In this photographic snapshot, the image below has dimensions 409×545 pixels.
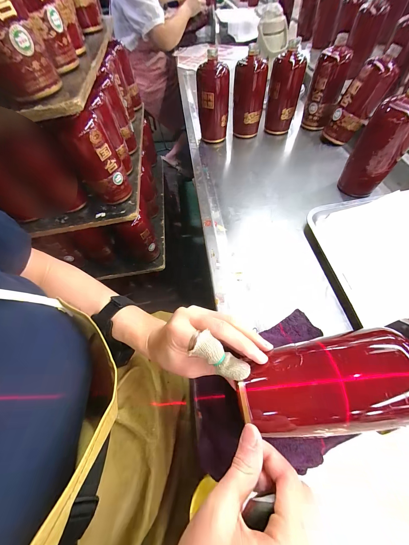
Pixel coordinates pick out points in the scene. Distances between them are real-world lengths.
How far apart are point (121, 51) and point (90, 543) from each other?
3.249 ft

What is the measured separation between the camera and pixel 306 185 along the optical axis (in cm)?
53.1

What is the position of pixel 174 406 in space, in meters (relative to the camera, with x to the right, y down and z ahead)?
(-0.047, 0.211, 0.337)

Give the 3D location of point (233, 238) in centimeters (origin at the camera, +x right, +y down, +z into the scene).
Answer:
(5.9, -6.9, 43.8)

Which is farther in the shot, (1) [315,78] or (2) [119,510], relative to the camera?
(1) [315,78]

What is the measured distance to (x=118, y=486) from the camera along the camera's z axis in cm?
25.2

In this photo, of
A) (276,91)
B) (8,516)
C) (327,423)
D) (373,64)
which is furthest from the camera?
(276,91)

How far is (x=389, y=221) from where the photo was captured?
44.6 cm

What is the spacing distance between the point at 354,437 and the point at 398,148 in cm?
49.0

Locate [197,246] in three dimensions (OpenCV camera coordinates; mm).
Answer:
(-44, -160, 1345)

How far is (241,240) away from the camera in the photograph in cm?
43.6

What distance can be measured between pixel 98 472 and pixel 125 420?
0.172 feet

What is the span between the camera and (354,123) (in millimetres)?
559

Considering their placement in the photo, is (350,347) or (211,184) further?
(211,184)

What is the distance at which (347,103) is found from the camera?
544 mm

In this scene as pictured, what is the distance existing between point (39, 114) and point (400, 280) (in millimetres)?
713

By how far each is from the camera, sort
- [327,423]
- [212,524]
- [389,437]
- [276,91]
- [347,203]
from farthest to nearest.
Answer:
[276,91] → [347,203] → [389,437] → [327,423] → [212,524]

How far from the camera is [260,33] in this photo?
2.830ft

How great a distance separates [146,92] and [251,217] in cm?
134.9

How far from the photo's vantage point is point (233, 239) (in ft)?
1.436

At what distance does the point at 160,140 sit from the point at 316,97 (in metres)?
1.537

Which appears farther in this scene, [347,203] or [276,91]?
[276,91]

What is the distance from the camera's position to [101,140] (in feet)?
1.269
